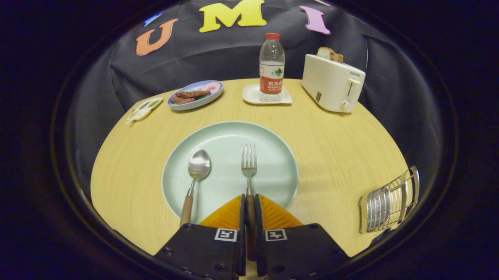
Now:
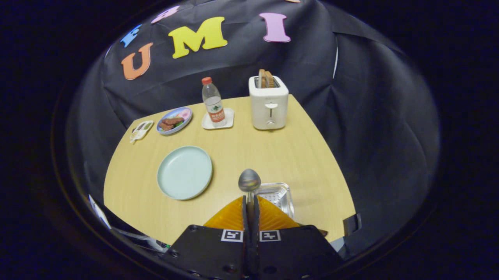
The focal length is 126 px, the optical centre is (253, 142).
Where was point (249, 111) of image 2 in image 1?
[305, 90]
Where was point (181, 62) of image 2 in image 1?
[208, 37]
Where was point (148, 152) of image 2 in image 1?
[148, 136]
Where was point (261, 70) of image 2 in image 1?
[323, 48]
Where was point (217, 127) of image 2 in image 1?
[270, 102]
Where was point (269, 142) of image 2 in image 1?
[345, 127]
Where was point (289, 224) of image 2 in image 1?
on the gripper
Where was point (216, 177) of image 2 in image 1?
[299, 178]
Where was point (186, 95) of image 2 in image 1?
[207, 73]
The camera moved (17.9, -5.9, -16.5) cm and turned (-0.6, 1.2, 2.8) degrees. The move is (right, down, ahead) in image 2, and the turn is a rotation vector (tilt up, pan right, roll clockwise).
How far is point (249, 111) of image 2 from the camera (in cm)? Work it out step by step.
In image 1: (305, 90)
Lens distortion: too large to triangulate
Depth by eye ≈ 55.8 cm
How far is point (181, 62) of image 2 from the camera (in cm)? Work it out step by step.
In image 1: (208, 37)
Lens distortion: too large to triangulate
Depth by eye ≈ 50.1 cm
